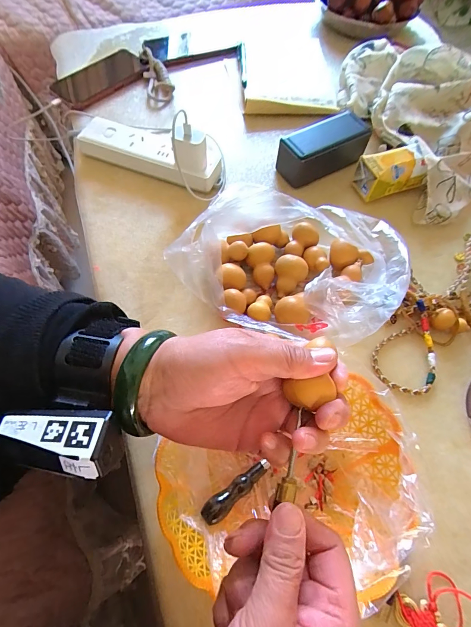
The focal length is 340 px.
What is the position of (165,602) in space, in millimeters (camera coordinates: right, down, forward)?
(-57, 237, 268)

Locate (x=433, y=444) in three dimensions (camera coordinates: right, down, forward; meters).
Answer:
(0.198, 0.132, 0.334)

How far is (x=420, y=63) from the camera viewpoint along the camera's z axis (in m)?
0.581

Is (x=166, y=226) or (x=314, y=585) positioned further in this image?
(x=166, y=226)

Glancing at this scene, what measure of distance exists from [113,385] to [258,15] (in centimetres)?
92.7

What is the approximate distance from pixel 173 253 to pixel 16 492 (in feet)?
1.174

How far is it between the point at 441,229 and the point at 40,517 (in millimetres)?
653

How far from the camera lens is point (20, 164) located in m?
0.793

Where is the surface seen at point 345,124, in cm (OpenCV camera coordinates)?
(15.4, -26.5, 48.6)

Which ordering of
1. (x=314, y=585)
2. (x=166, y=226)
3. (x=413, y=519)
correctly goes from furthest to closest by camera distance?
(x=166, y=226) → (x=413, y=519) → (x=314, y=585)

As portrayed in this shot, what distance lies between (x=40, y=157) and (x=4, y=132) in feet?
0.672

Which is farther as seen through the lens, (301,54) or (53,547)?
(301,54)

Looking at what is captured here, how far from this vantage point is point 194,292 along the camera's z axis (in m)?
0.343

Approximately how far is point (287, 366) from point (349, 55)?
2.122ft

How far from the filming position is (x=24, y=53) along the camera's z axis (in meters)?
0.891

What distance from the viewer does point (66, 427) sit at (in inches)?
7.53

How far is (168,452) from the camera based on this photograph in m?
0.271

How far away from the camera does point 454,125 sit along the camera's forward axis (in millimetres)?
511

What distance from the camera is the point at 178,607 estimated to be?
26.5cm

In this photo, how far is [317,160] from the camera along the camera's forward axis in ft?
1.537

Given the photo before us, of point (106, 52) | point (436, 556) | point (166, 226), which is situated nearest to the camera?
point (436, 556)

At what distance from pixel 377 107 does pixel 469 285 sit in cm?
32.6

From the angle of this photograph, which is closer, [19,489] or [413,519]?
[413,519]
